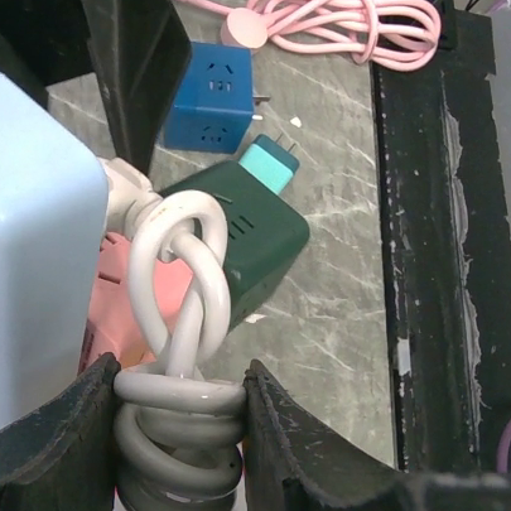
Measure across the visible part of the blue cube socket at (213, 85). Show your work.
Physical size: about 7.6 cm
Endpoints: (204, 150), (219, 45)
Size in pixels = sqrt((219 - 204)^2 + (150 - 45)^2) = 106 px
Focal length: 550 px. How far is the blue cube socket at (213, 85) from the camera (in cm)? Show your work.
Depth = focal length * physical size / size in pixels = 550 * 7.6 / 106 = 39.4 cm
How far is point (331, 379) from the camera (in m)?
0.424
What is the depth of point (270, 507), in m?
0.088
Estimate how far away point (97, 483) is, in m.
0.106
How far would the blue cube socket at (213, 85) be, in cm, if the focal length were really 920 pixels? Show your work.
Depth = focal length * physical size / size in pixels = 920 * 7.6 / 106 = 66.0 cm
